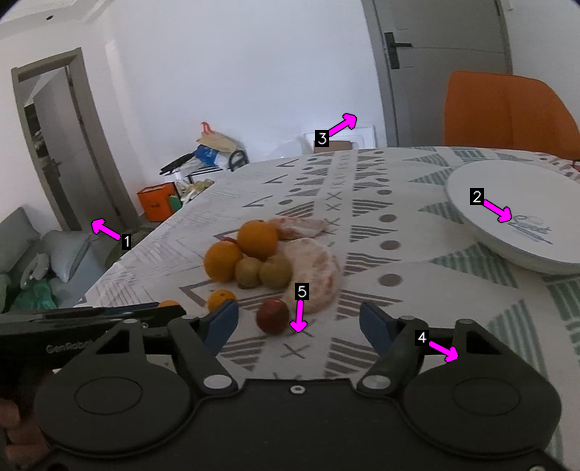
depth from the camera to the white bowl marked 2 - 0.226m.
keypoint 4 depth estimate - 0.060m.
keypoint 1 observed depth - 2.458m.
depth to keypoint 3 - 1.571m.
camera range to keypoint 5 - 0.190m.
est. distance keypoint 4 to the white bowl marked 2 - 0.252m.
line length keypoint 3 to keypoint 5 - 1.651m.
